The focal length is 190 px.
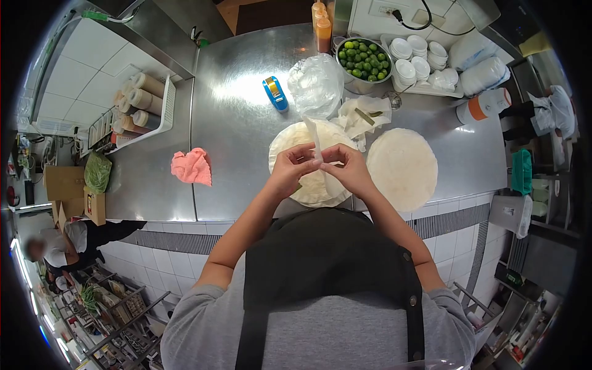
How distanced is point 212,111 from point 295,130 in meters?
0.321

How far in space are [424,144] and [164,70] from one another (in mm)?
962

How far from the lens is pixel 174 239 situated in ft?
5.341

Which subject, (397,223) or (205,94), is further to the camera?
(205,94)

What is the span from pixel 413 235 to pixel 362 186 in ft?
0.537

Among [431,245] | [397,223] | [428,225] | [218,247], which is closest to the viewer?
[397,223]

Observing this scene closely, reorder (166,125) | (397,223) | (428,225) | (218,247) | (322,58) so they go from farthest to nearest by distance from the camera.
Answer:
(428,225) → (166,125) → (322,58) → (218,247) → (397,223)

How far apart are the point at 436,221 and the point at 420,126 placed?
1.646 meters

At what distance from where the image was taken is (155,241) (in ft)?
5.438

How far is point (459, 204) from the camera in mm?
1351

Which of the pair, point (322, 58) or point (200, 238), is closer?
point (322, 58)

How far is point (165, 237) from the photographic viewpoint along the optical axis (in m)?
1.646

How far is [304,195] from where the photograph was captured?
57.5 centimetres

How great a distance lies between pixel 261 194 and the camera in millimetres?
396

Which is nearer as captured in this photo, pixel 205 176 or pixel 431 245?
pixel 205 176

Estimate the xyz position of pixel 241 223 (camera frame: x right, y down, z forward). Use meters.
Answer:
(-0.117, 0.081, 0.389)

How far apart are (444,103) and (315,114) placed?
0.531 meters

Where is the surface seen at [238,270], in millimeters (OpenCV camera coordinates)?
(-87, 129, 258)

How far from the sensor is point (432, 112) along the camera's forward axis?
529 mm

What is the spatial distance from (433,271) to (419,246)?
6.7 centimetres

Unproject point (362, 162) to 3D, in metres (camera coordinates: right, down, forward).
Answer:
(0.139, -0.049, 0.378)

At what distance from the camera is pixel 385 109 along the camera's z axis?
1.764ft

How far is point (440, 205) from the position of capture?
134.3cm
